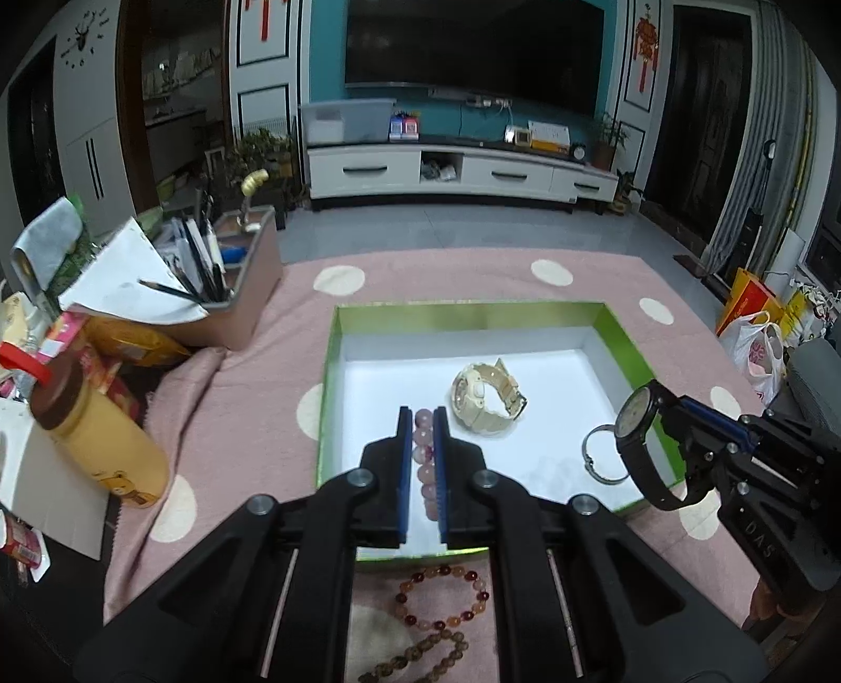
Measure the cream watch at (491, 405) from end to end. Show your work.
Actual size ≈ 6.3 cm
Edges: (465, 367), (506, 428)
Apparent size = √((506 − 465)² + (428 − 367)²) = 73 px
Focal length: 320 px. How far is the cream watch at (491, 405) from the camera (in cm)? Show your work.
Distance from the camera = focal length × actual size / apparent size = 320 × 6.3 / 73 = 27.6 cm
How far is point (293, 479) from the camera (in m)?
0.228
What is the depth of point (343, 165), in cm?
151.1
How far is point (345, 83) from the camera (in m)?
1.391
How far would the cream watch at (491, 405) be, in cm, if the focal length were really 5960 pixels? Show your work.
Distance from the camera = focal length × actual size / apparent size = 5960 × 6.3 / 73 = 514.4 cm
